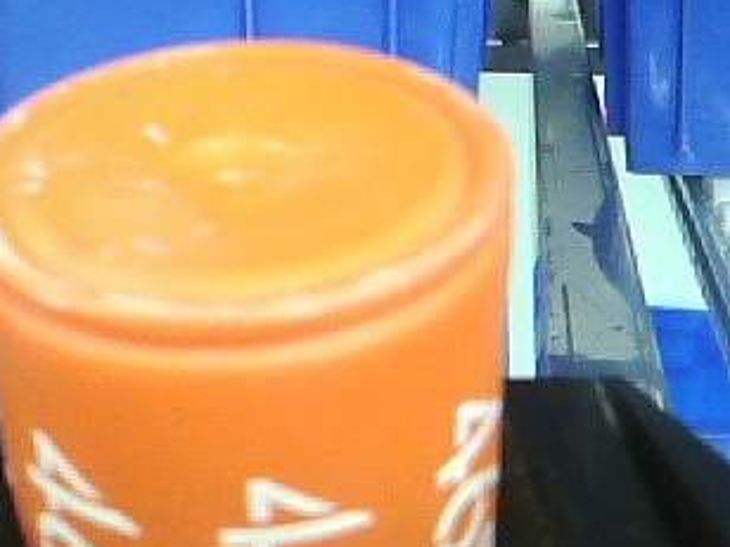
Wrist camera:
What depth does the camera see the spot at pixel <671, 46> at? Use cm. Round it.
65 centimeters
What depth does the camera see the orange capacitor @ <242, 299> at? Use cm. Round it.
8 centimeters
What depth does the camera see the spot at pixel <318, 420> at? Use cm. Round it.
8 centimeters
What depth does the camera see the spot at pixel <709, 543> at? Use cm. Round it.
9 centimeters
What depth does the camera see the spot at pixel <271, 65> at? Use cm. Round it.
11 centimeters
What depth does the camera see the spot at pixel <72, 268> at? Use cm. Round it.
8 centimeters
